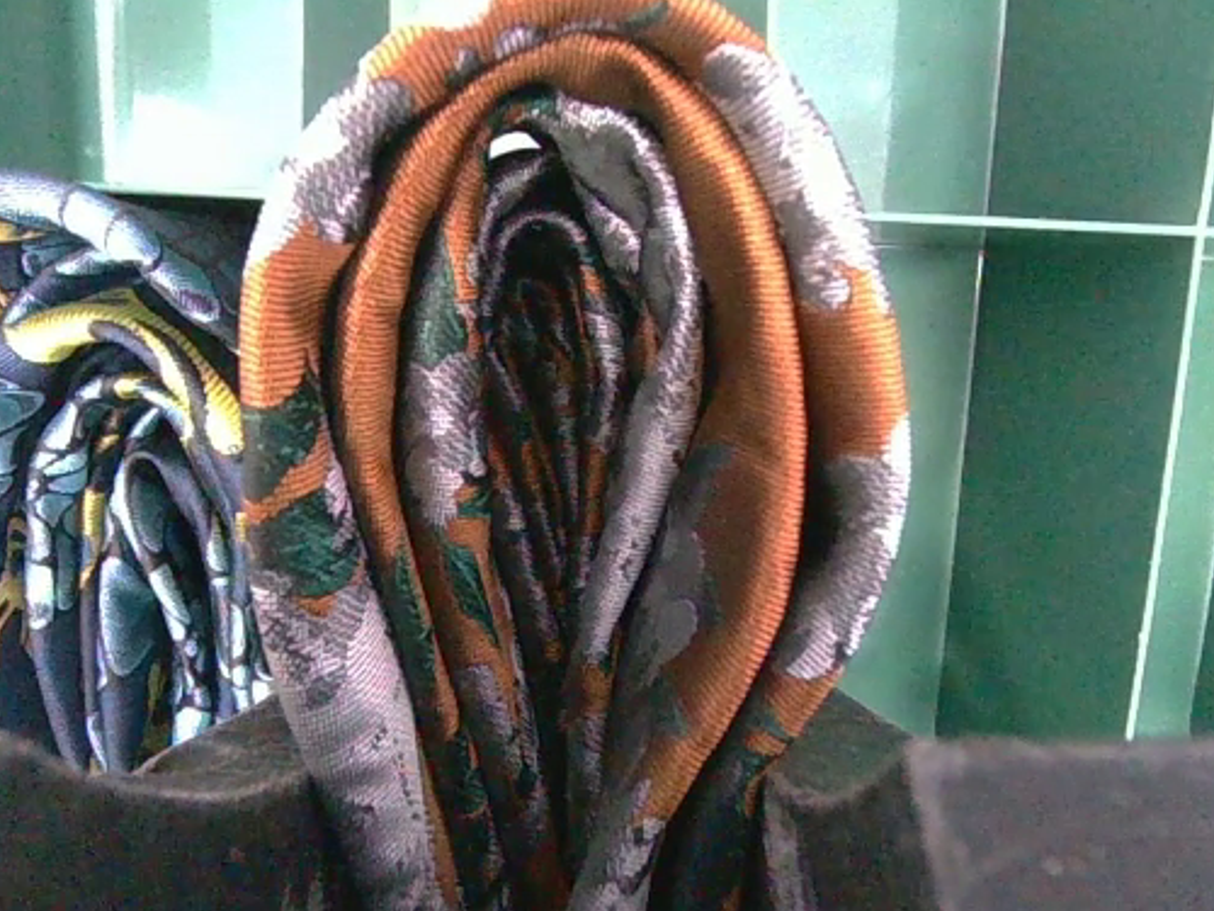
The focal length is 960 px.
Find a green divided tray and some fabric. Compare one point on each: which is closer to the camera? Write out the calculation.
Green divided tray: pixel (1098, 78), depth ≈ 15.4 cm
Fabric: pixel (579, 457), depth ≈ 8.2 cm
Depths: 8.2 < 15.4
Closer: fabric
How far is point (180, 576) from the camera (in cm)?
13.6
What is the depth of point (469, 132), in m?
0.066
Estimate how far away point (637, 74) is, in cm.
6.5
